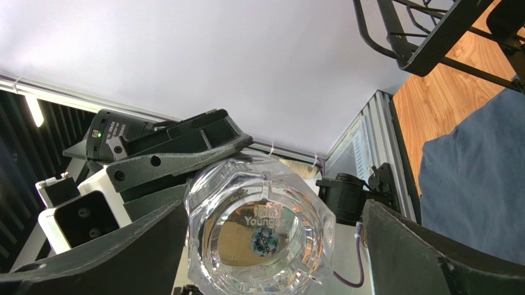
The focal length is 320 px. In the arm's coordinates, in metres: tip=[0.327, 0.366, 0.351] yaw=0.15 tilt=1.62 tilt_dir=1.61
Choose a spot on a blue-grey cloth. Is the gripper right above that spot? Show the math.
Blue-grey cloth: at (506, 199)
Spot straight below the gripper: (274, 203)
Gap right in the picture ≈ -0.043 m (as if seen from straight overhead; perspective puts the point's pixel right of the landing spot)
Gap up in the picture ≈ 0.131 m
Picture right, in the arm's axes = (cos(yaw), sin(yaw)) = (cos(0.15), sin(0.15)) = (0.989, 0.149)
Picture up, in the arm's axes = (-sin(yaw), cos(yaw)) = (-0.149, 0.989)
Move = gap right * picture right + gap up * picture up = -0.043 * (0.989, 0.149) + 0.131 * (-0.149, 0.989) = (-0.062, 0.123) m
Target = tip + move = (0.327, 0.366) + (-0.062, 0.123) = (0.265, 0.489) m
Distance to move = sqrt((-0.062)^2 + 0.123^2) = 0.138 m
Lined up (within 0.02 m)? 0.138 >= 0.02, so no
